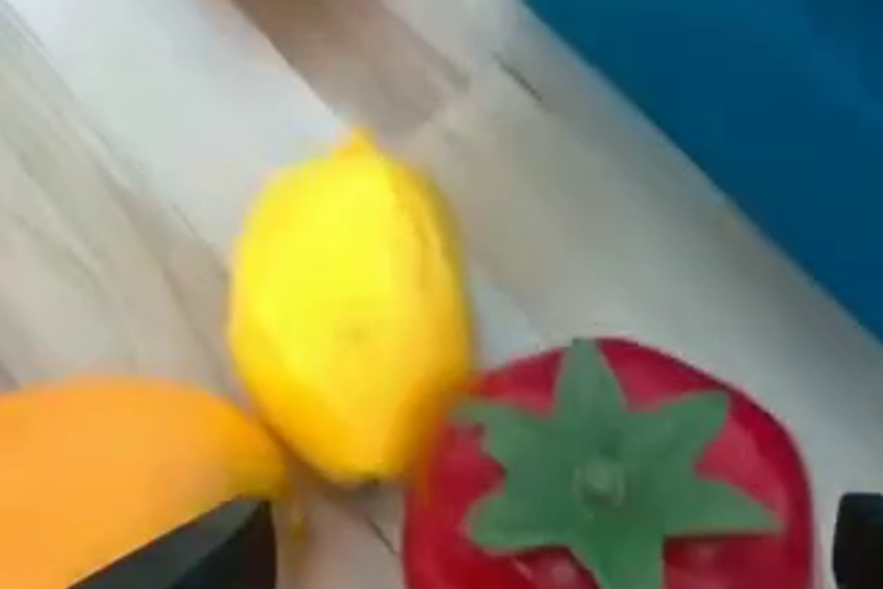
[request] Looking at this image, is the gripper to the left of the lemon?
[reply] nope
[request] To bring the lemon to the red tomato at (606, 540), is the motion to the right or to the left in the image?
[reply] right
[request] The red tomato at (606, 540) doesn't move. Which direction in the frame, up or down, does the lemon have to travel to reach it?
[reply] down
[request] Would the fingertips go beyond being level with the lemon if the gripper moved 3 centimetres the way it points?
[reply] nope
